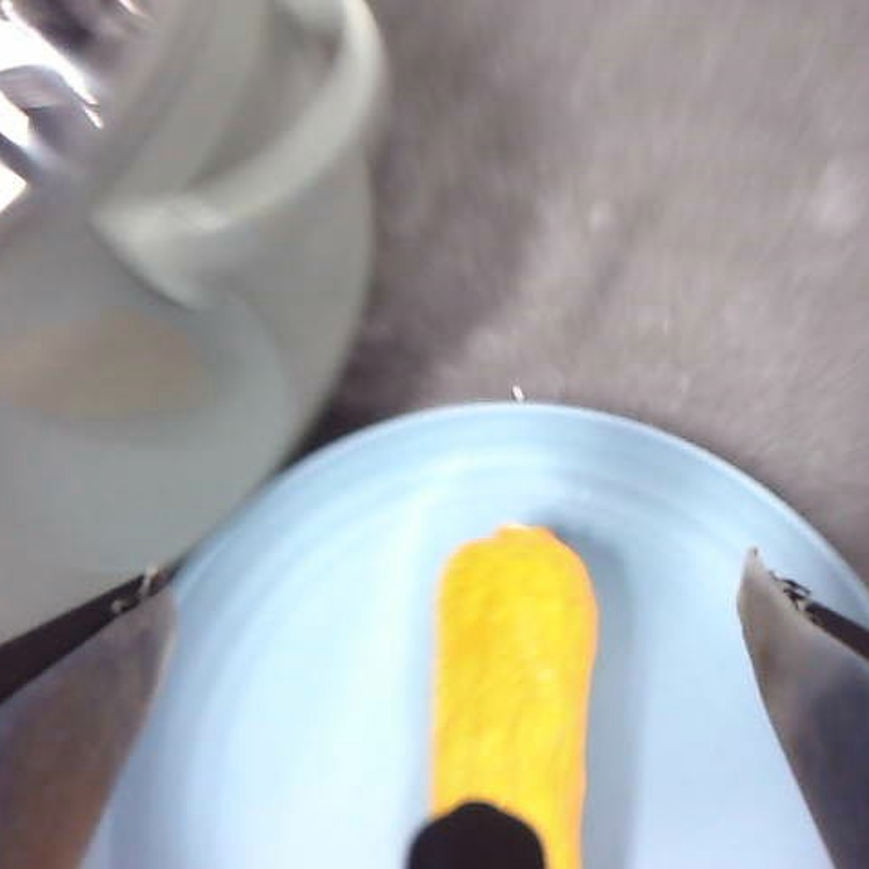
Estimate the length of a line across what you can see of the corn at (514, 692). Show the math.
Actual span ≈ 6.7 cm
Edges: (509, 813), (521, 526)
Apparent span = sqrt((521 - 509)^2 + (813 - 526)^2) = 287 px
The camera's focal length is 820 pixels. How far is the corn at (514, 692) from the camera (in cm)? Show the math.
Distance = focal length * actual span / apparent span = 820 * 6.7 / 287 = 19.1 cm
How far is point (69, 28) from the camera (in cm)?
26.6
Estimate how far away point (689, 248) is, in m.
0.278
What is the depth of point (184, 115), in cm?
15.8
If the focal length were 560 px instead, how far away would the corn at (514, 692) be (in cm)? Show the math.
Distance = focal length * actual span / apparent span = 560 * 6.7 / 287 = 13.1 cm
